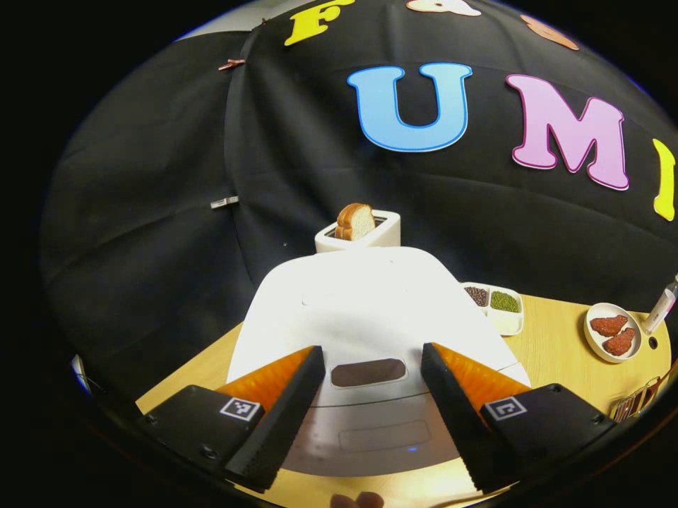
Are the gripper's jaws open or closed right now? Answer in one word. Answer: Open
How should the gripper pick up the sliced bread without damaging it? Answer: Squeeze gently and lift straight up
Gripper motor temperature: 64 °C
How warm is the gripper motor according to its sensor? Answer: The gripper motor is at 64 °C.
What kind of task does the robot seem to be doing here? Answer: Preparing or handling food
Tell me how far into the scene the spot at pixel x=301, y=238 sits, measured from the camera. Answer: I'd say 777 millimetres.
